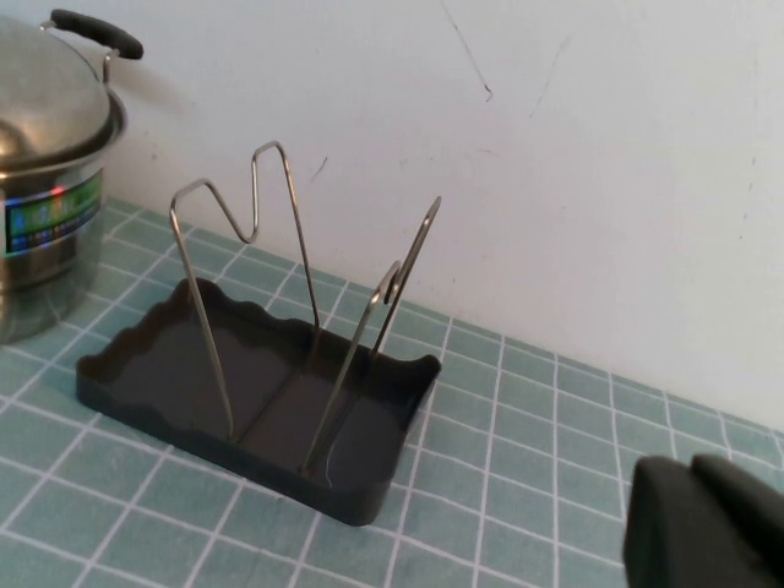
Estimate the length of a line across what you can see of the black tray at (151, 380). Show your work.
Actual size ≈ 19.7 cm
Opposite edges: (133, 328), (401, 445)
Size in pixels = √((401 − 133)² + (445 − 328)²) = 292 px
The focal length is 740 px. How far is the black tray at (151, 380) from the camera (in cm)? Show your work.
Depth = focal length × actual size ÷ size in pixels = 740 × 19.7 ÷ 292 = 49.9 cm
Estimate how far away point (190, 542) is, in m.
0.388
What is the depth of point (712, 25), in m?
0.497
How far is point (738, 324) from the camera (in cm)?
59.7
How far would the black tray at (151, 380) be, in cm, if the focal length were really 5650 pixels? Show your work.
Depth = focal length × actual size ÷ size in pixels = 5650 × 19.7 ÷ 292 = 381.2 cm
